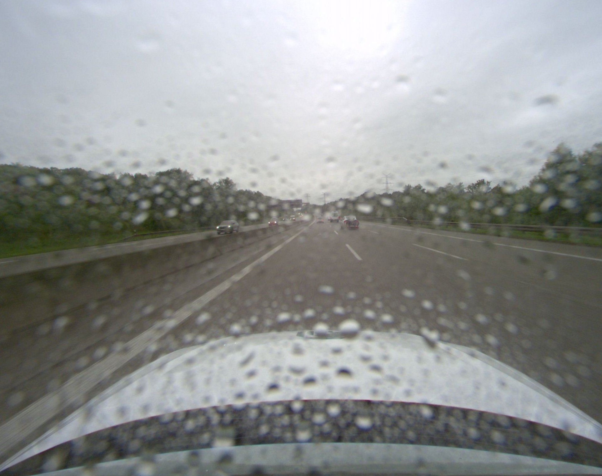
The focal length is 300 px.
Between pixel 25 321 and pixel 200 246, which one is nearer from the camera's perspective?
pixel 25 321

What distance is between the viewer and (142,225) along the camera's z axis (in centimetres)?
4810

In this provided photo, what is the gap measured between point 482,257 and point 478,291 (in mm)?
5208

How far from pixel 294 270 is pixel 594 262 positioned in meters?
8.82

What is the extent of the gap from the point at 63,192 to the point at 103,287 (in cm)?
4302

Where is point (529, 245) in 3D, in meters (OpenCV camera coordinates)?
(10.34, 0.35, 13.16)

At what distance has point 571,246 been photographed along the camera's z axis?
12.3 metres

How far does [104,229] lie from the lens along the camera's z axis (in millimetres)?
38584

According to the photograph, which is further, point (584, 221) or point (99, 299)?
point (584, 221)

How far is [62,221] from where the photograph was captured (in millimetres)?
33178

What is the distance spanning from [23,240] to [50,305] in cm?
3084

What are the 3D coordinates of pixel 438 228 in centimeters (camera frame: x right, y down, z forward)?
(1424, -99, 3059)

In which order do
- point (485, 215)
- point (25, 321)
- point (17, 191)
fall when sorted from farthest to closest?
point (17, 191) > point (485, 215) > point (25, 321)

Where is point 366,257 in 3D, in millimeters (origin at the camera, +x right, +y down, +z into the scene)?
(2411, 676, 11001)

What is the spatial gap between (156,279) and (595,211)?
76.6ft

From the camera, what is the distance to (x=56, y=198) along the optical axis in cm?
3420

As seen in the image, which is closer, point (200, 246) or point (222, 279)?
point (222, 279)

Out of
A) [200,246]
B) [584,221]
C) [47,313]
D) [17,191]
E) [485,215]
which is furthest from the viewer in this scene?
[17,191]

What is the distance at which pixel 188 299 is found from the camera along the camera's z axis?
235 inches

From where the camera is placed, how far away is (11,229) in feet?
90.2

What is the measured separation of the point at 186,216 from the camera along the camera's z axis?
63919mm

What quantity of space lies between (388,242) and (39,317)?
1529 centimetres

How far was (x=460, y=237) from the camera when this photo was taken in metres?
18.4
